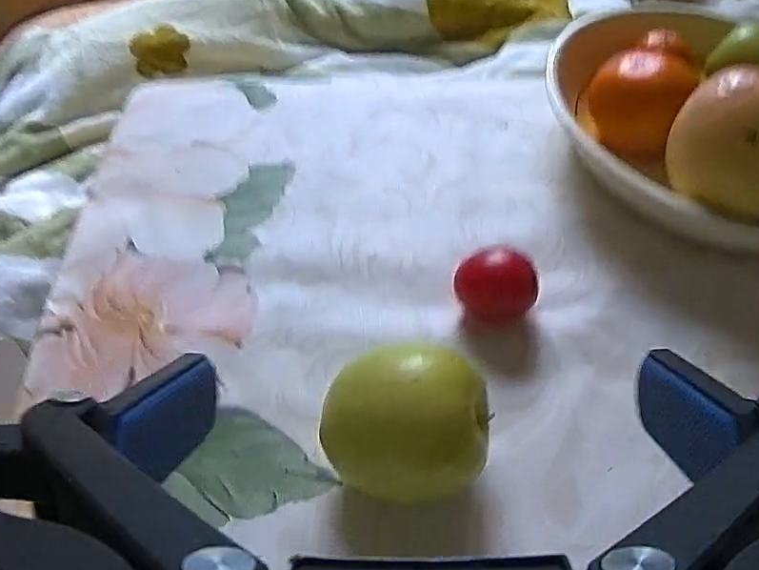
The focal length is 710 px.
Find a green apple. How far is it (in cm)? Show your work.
Location: (405, 421)
Edge pixels: (319, 423), (489, 423)
Apparent size = 489 − 319 = 170 px
Physical size ≈ 5.0 cm
Distance = focal length × physical size / apparent size = 710 × 5.0 / 170 = 20.9 cm
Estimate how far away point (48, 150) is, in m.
0.607
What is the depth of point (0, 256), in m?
0.501
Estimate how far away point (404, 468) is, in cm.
19.4
